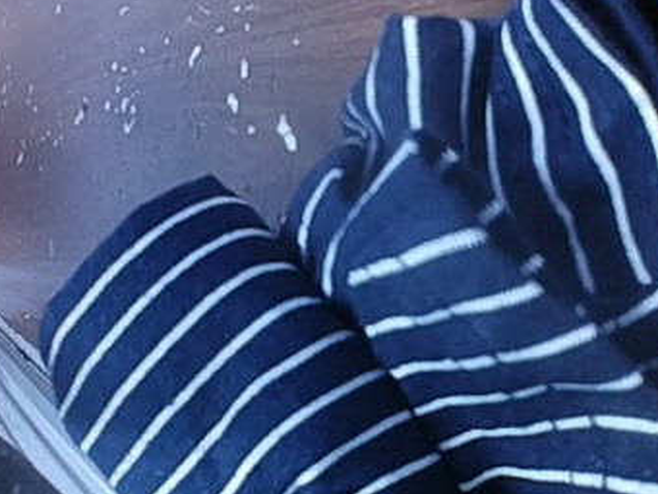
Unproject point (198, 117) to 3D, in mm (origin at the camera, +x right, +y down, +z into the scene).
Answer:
(-32, -31, 156)

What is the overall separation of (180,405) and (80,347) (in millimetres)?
18

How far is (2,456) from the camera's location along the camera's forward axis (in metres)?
0.16

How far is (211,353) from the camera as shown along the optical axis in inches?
3.23

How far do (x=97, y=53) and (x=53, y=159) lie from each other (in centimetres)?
6.2

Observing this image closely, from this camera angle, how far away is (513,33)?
0.08 metres

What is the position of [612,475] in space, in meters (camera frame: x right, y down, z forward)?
(0.029, 0.024, 0.060)

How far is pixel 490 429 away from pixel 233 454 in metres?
0.03

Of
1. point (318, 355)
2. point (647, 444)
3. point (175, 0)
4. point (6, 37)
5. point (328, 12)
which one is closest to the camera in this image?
point (647, 444)

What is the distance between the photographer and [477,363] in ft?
0.23

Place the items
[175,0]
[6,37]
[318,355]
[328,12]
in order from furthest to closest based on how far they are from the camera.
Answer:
[6,37], [175,0], [328,12], [318,355]

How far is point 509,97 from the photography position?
0.08 meters

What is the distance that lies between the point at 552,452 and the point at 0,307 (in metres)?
0.36

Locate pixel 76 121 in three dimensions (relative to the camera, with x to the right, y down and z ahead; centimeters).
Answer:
(-9.5, -4.6, 23.1)

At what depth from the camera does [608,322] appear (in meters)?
0.06

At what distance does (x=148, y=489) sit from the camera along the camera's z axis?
0.275 feet

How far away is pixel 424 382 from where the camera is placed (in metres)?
0.08

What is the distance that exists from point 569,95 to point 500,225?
0.02 m

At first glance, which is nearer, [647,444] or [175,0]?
[647,444]

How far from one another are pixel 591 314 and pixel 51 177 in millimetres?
246

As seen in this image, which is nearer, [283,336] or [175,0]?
[283,336]

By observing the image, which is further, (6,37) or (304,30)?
(6,37)

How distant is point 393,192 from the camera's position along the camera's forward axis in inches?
2.89
